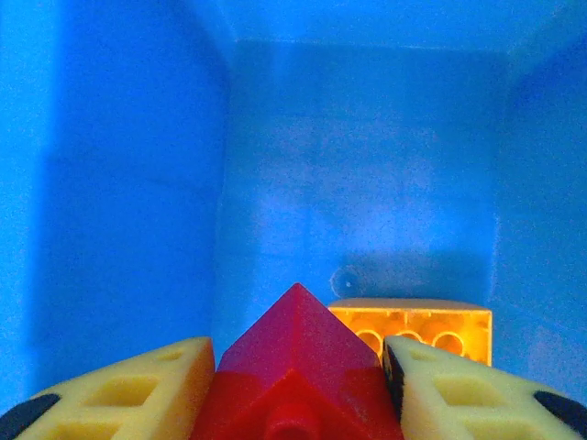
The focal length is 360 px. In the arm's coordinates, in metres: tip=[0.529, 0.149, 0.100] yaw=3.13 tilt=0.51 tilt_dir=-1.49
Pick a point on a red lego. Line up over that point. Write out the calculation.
Red lego: pixel (298, 378)
Spot straight below the gripper: (294, 357)
Gap right in the picture ≈ 0.002 m
Gap up in the picture ≈ 0.007 m (measured in the arm's xy plane; from this camera angle, the point appears below the landing spot)
Picture right, in the arm's axes = (cos(yaw), sin(yaw)) = (cos(3.13), sin(3.13)) = (-1.000, 0.012)
Picture up, in the arm's axes = (-sin(yaw), cos(yaw)) = (-0.012, -1.000)
Move = gap right × picture right + gap up × picture up = 0.002 × (-1.000, 0.012) + 0.007 × (-0.012, -1.000) = (-0.002, -0.007) m
Goal = tip + move = (0.529, 0.149) + (-0.002, -0.007) = (0.527, 0.142) m
Distance to move = √((-0.002)² + (-0.007)²) = 0.007 m
Lined up before moving (within 0.02 m)? 0.007 < 0.02, so yes
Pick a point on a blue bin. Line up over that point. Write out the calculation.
Blue bin: pixel (208, 155)
Spot straight below the gripper: (294, 357)
Gap right in the picture ≈ -0.038 m
Gap up in the picture ≈ 0.066 m
Picture right, in the arm's axes = (cos(yaw), sin(yaw)) = (cos(3.13), sin(3.13)) = (-1.000, 0.012)
Picture up, in the arm's axes = (-sin(yaw), cos(yaw)) = (-0.012, -1.000)
Move = gap right × picture right + gap up × picture up = -0.038 × (-1.000, 0.012) + 0.066 × (-0.012, -1.000) = (0.037, -0.066) m
Goal = tip + move = (0.529, 0.149) + (0.037, -0.066) = (0.566, 0.083) m
Distance to move = √(0.037² + (-0.066)²) = 0.076 m
Lined up before moving (within 0.02 m)? 0.076 ≥ 0.02, so no
